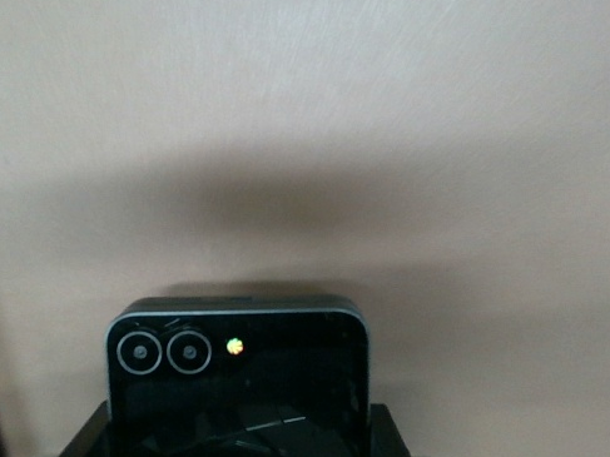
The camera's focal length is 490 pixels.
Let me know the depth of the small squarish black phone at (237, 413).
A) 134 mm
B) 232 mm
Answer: A
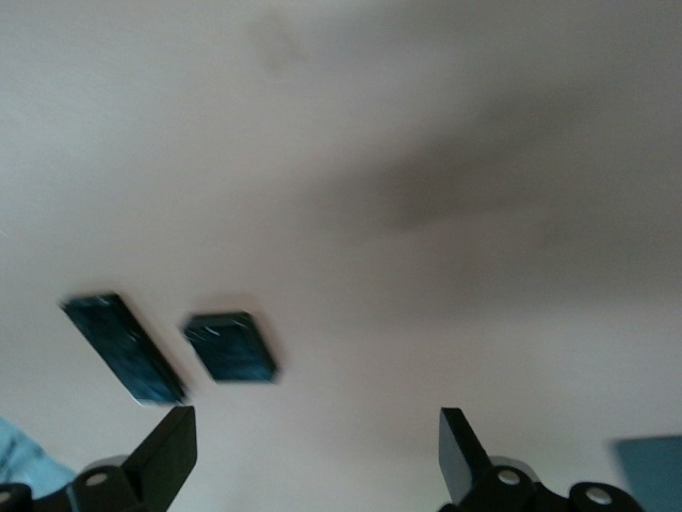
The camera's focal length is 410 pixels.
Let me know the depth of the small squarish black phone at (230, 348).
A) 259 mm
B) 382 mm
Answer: B
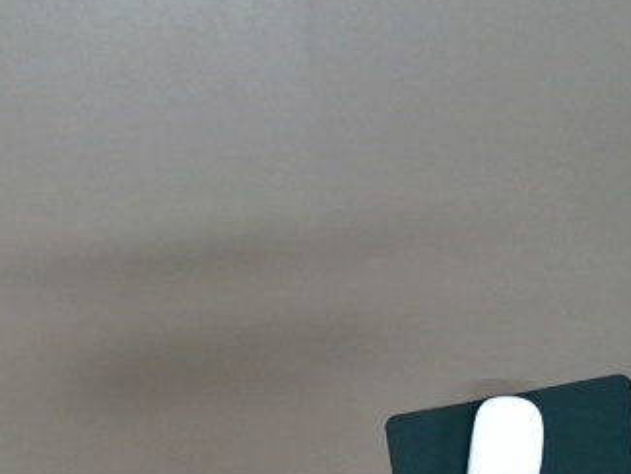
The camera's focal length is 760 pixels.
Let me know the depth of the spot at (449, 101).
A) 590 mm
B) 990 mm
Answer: A
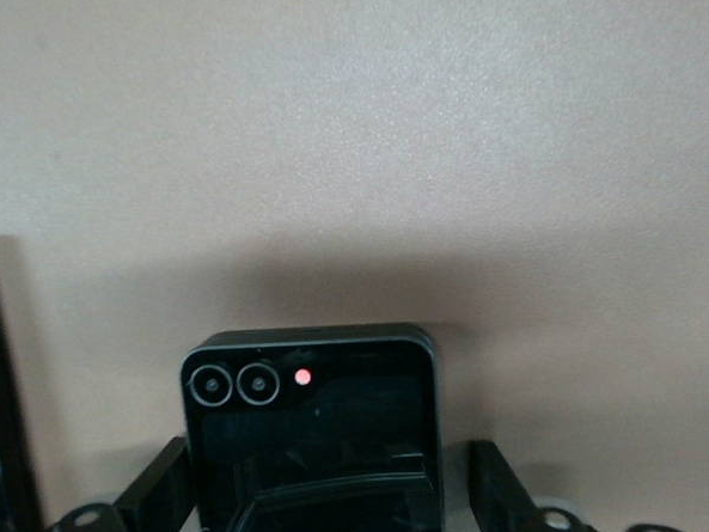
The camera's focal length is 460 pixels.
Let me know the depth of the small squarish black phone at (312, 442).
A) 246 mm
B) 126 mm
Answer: B
